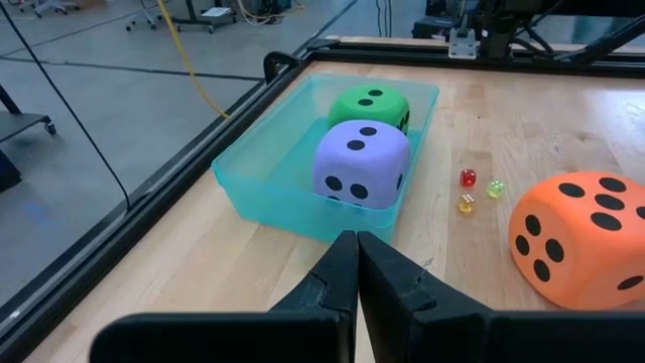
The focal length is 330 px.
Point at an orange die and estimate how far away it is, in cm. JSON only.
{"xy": [576, 226], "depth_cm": 21.9}
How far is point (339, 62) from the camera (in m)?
0.687
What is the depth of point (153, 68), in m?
3.045
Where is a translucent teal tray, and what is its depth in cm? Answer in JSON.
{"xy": [263, 166], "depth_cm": 39.0}
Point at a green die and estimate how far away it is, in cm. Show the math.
Pixel: (373, 102)
Edges: (333, 104), (408, 110)
Apparent size = sqrt((408 - 333)^2 + (110 - 104)^2) = 75 px
Actual size: about 8.5 cm
Distance from the camera = focal length * actual size / apparent size = 330 * 8.5 / 75 = 37.4 cm
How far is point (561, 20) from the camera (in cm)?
81.9
